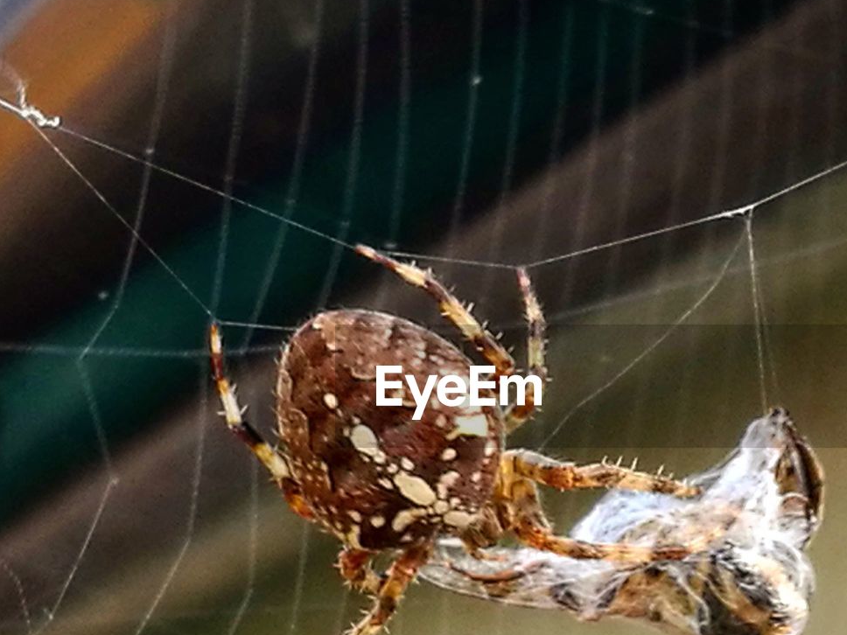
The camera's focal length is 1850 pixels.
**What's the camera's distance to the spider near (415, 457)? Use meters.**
0.101 m from the camera.

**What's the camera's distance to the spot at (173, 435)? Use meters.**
0.127 m from the camera.

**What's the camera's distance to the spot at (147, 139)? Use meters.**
0.107 m from the camera.

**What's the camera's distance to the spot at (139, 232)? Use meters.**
0.112 m from the camera.

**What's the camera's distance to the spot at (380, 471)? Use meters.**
0.102 m from the camera.

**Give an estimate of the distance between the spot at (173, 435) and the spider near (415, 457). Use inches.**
I get 1.2 in.

